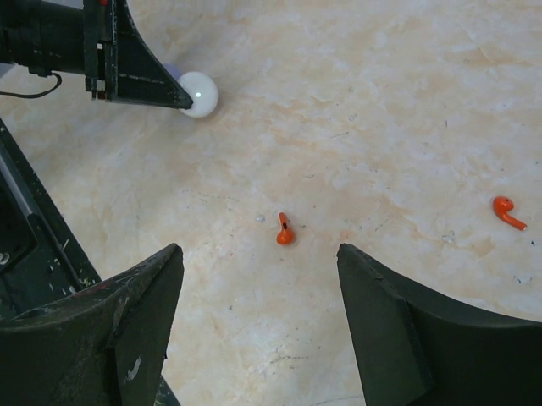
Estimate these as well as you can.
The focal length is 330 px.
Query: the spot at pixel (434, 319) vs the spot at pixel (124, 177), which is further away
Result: Probably the spot at pixel (124, 177).
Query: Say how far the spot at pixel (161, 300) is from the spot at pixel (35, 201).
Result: Close to 39.9 centimetres.
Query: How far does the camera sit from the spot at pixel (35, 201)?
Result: Depth: 41.5 centimetres.
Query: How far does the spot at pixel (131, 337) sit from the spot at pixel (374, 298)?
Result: Close to 7.1 centimetres.
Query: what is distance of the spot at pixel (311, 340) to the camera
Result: Around 27.8 centimetres.
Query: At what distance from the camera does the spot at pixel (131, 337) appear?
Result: The depth is 9.0 centimetres.
